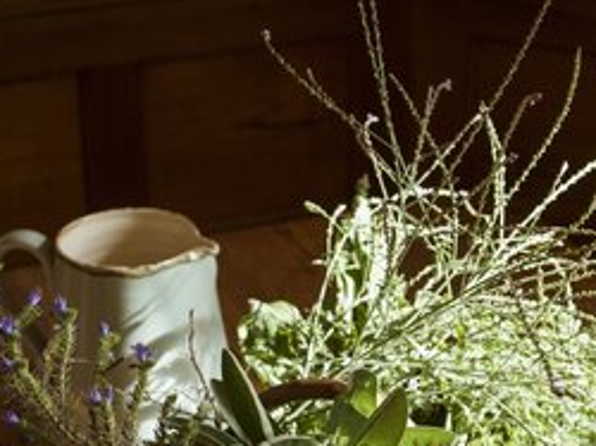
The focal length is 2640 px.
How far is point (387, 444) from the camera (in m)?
1.823
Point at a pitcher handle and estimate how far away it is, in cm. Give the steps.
Position in the image: (46, 270)
Endpoints: (25, 230), (36, 349)
Span in pixels = sqrt((36 - 25)^2 + (349 - 230)^2) = 120 px
Real span ≈ 9.8 cm
Depth = focal length * real span / span in pixels = 2640 * 9.8 / 120 = 215.6 cm
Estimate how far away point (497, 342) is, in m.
2.025
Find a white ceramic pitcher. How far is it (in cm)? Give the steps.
Position in the image: (137, 294)
Endpoints: (67, 225), (218, 375)
Span in pixels = sqrt((218 - 67)^2 + (375 - 225)^2) = 213 px
Real span ≈ 17.2 cm
Depth = focal length * real span / span in pixels = 2640 * 17.2 / 213 = 213.2 cm
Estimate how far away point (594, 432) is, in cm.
201.0
